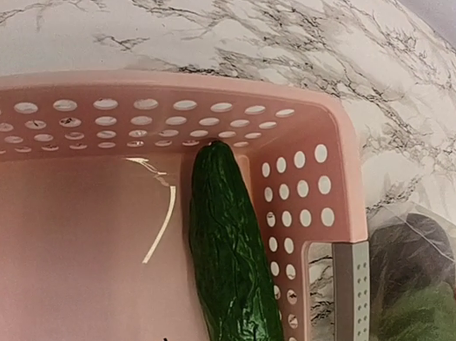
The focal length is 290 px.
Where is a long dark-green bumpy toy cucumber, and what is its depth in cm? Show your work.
Position in the image: (235, 278)
Edge pixels: (196, 286), (269, 269)
Size in the image = sqrt((269 - 196)^2 + (286 - 269)^2) = 75 px
True size ≈ 4.0 cm
Depth = focal length * true size / size in the image = 290 * 4.0 / 75 = 15.5 cm
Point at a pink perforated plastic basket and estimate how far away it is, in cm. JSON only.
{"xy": [128, 95], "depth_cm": 9.1}
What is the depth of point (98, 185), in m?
0.15
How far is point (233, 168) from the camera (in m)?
0.15
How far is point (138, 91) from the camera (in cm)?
8.9
